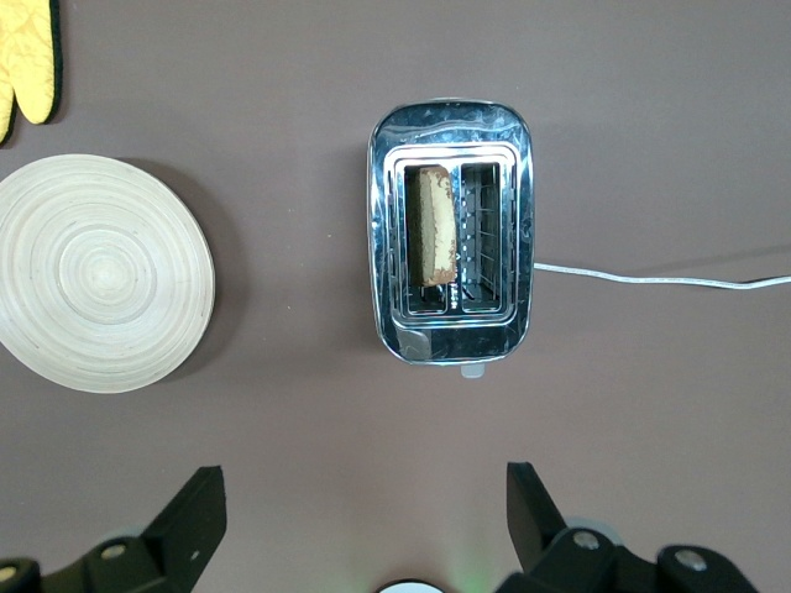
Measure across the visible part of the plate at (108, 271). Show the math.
Real span ≈ 30.0 cm
Edges: (107, 158), (107, 392)
Apparent span = 392 - 158 = 234 px
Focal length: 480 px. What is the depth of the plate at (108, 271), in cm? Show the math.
Distance from the camera = focal length · real span / apparent span = 480 · 30.0 / 234 = 61.5 cm
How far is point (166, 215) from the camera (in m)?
0.587
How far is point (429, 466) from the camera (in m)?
0.685
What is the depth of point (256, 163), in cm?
60.8
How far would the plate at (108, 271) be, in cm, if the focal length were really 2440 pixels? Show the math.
Distance from the camera = focal length · real span / apparent span = 2440 · 30.0 / 234 = 312.8 cm
